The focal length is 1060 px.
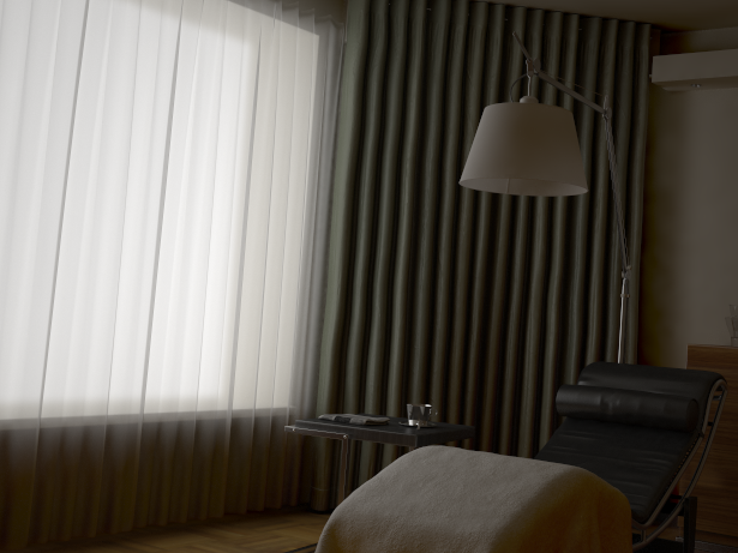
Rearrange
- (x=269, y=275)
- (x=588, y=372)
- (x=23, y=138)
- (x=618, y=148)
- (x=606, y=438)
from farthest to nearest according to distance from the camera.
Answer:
(x=618, y=148)
(x=269, y=275)
(x=588, y=372)
(x=606, y=438)
(x=23, y=138)

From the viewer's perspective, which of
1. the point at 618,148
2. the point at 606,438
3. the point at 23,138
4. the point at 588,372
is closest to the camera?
the point at 23,138

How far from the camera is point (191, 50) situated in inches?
171

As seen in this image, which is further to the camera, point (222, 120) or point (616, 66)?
point (616, 66)

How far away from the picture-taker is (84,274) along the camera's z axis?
4014 mm

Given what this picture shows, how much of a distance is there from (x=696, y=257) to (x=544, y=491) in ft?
8.11

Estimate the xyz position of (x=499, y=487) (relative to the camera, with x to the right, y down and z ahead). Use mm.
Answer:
(386, 620, 3115)

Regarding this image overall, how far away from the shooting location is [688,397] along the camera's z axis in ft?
13.0

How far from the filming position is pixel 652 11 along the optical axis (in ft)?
16.3

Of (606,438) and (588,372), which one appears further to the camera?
(588,372)

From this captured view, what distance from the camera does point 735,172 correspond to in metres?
5.05

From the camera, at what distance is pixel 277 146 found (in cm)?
478

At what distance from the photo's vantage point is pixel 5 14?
3709 mm

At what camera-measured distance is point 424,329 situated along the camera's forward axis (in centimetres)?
496

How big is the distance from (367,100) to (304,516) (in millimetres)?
1941

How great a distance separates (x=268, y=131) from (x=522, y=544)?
95.8 inches

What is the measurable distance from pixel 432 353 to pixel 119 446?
1540 mm

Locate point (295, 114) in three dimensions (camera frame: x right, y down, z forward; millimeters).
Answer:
(-332, -742, 4863)

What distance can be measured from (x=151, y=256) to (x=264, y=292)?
670 mm

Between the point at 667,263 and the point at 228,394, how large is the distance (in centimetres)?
227

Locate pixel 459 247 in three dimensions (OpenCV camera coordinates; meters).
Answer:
(0.43, -0.14, 5.03)

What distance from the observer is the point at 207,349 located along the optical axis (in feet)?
14.8

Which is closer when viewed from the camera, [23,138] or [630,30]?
[23,138]
